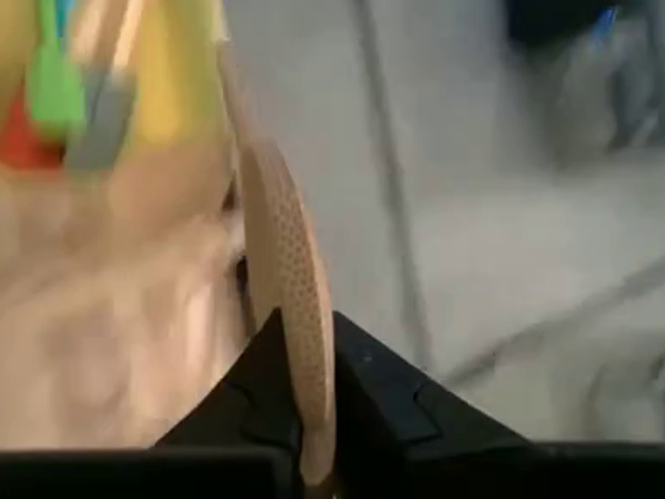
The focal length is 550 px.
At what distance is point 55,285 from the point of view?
0.34 meters

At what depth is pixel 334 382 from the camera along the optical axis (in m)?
0.08

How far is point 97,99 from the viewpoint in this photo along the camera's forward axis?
41.9 cm

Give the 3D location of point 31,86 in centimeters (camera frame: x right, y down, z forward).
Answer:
(-22.0, -12.0, 37.6)

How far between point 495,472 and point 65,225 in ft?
1.18

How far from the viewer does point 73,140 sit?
0.40 m

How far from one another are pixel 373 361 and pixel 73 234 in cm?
32.1

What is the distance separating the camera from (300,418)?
68mm

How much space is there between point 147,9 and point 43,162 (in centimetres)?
17.0

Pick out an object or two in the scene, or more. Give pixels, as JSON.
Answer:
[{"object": "wooden spoon", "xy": [291, 261]}]

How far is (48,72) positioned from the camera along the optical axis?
381 mm

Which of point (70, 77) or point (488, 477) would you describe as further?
point (70, 77)

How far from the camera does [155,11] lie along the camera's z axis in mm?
466

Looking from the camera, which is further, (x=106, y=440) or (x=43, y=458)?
(x=106, y=440)

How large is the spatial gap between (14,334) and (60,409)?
70 mm

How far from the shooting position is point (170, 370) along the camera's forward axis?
48.1 cm

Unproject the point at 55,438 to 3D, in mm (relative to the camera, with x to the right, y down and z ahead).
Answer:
(-215, 147, 405)

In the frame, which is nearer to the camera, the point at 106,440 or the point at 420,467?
the point at 420,467
